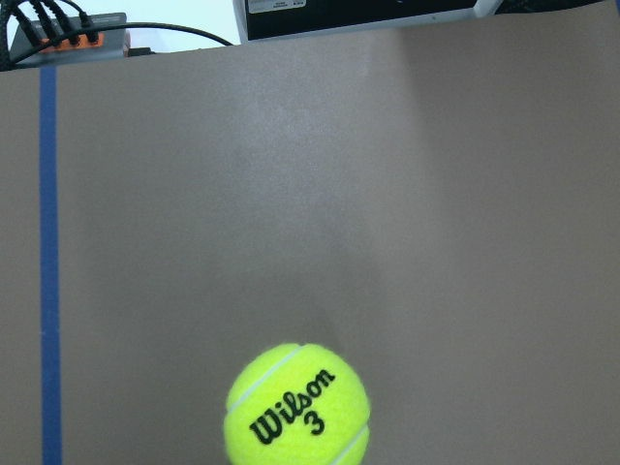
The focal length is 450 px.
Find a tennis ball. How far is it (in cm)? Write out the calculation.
Pixel: (297, 406)
Endpoints: (227, 404), (369, 404)
Size in pixels = 369 − 227 = 142 px
Physical size ≈ 6.5 cm
Distance from the camera = focal length × physical size ÷ size in pixels = 450 × 6.5 ÷ 142 = 20.6 cm
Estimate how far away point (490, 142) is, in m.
0.295
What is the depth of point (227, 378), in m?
0.249
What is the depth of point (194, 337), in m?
0.253
